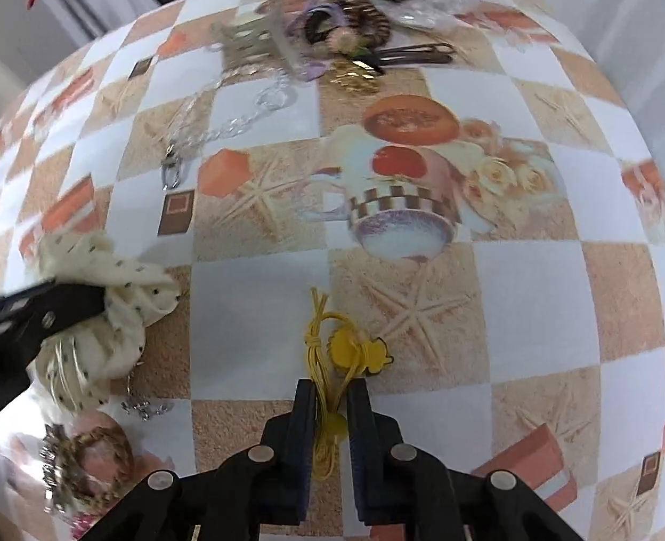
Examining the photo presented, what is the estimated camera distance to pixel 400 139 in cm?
17.9

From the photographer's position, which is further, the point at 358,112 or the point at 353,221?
the point at 358,112

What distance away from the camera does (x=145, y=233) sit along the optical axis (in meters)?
0.172

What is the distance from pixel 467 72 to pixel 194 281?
23.2 cm

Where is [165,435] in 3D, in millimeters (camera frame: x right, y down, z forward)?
(-87, 83, 138)

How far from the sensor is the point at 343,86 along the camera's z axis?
0.634 feet

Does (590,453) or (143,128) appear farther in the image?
(143,128)

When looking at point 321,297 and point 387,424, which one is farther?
point 321,297

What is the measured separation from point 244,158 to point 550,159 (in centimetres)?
19.3

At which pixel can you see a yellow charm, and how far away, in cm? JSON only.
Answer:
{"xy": [342, 351], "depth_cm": 13.4}

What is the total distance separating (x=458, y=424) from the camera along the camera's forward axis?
133 millimetres

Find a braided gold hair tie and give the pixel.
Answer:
(91, 462)

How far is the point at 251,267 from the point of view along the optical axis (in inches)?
6.33

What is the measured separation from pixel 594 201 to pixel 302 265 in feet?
0.633

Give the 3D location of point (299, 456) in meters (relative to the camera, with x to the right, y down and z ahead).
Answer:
(-0.009, 0.050, 0.078)

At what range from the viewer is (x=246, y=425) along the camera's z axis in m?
0.138

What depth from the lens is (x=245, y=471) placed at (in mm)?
67

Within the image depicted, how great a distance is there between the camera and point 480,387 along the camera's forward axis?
0.454 feet

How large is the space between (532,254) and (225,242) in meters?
0.164
